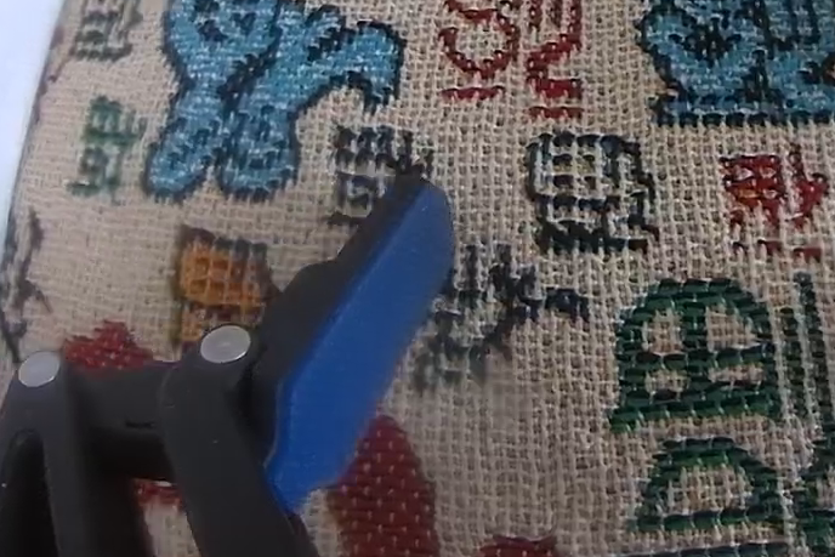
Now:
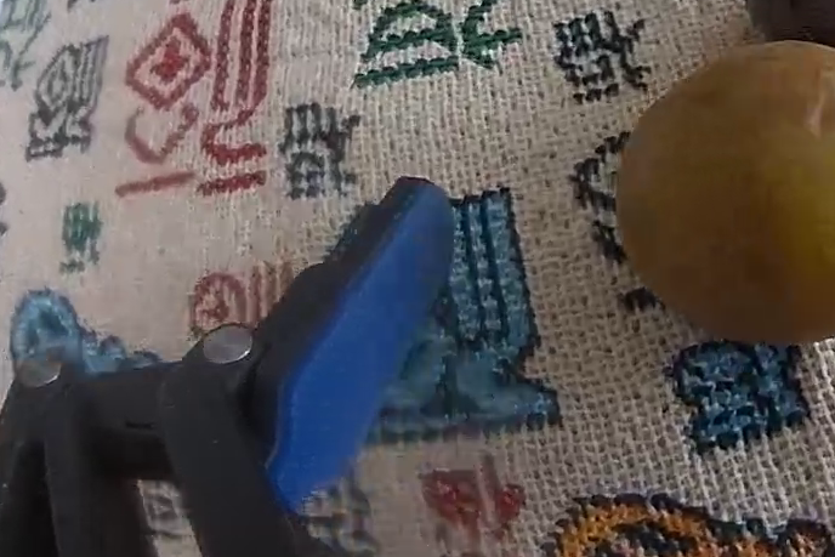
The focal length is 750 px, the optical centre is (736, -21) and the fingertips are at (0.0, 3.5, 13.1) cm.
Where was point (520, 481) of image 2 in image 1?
[826, 171]
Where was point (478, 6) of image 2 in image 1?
out of view
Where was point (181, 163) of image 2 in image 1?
out of view
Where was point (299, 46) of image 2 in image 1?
out of view
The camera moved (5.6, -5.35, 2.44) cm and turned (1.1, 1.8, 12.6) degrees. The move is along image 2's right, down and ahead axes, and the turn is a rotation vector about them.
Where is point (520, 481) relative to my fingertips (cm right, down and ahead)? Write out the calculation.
Same point in image 1: (826, 171)
Lens distortion: too large to triangulate
Depth ≈ 10.3 cm
Right of the camera ≈ -3.7 cm
Down from the camera ≈ 8.5 cm
Offset = (right, down, depth) - fingertips = (-3.7, 8.5, 10.3) - (0.0, 3.5, 13.1) = (-3.7, 5.0, -2.8) cm
Would closing now pinch that exact spot? no
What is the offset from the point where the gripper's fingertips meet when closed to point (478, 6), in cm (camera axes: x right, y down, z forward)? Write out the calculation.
Same point in image 1: out of view, so can't triangulate
Depth ≈ 17.2 cm
Right of the camera ≈ -6.2 cm
Down from the camera ≈ 0.6 cm
Offset = (right, down, depth) - fingertips = (-6.2, 0.6, 17.2) - (0.0, 3.5, 13.1) = (-6.2, -2.9, 4.1) cm
Would closing now pinch that exact spot? no
